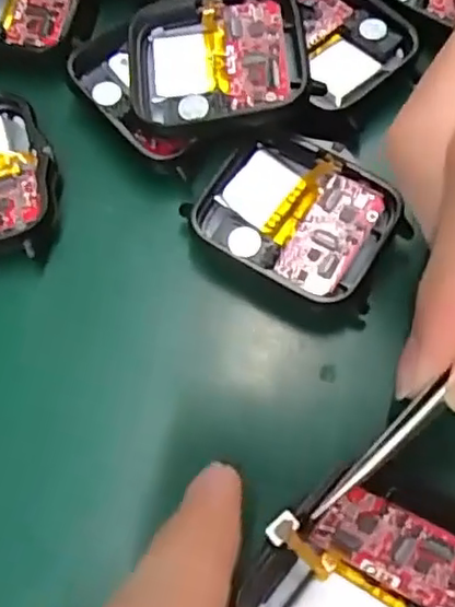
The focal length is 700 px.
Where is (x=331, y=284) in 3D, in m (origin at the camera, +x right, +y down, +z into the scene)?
(0.024, -0.004, 0.158)

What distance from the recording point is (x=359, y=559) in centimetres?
13.2

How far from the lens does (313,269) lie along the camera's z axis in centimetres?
16.0

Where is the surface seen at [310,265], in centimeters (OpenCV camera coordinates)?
(1.9, -0.9, 16.0)

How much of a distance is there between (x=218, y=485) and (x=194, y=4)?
0.117 metres

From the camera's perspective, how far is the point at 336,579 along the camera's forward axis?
0.131m

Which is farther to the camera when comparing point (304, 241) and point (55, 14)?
point (55, 14)

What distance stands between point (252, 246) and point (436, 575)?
3.02 inches

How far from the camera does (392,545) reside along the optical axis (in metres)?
0.133

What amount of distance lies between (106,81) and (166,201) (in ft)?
0.112

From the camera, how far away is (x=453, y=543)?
0.130m

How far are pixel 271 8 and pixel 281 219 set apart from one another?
53 millimetres

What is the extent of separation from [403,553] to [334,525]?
0.014 meters

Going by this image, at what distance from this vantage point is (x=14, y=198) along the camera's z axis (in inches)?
6.64

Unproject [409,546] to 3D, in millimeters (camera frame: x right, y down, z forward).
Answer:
(34, 45, 131)

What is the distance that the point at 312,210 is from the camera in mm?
165

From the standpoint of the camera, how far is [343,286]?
0.520 ft

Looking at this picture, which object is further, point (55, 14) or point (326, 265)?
point (55, 14)

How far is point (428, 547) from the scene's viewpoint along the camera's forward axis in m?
0.130
